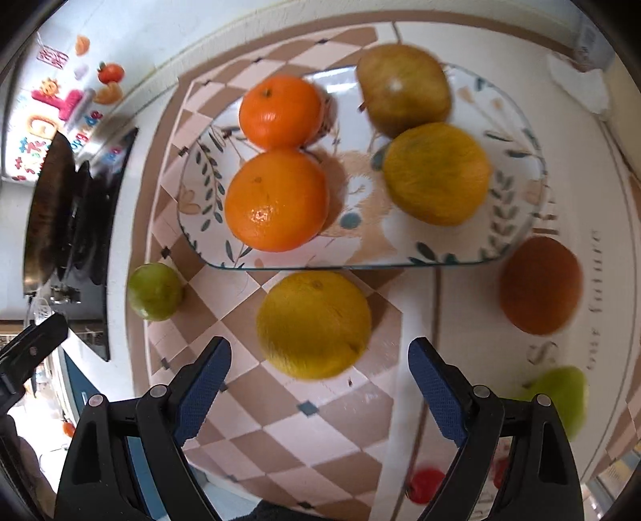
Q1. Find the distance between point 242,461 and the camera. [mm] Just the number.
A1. 180

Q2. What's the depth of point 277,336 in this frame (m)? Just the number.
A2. 0.113

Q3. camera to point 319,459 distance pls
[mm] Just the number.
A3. 158

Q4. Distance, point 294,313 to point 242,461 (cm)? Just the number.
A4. 19.0

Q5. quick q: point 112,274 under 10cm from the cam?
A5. No

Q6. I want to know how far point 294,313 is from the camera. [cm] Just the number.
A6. 11.1

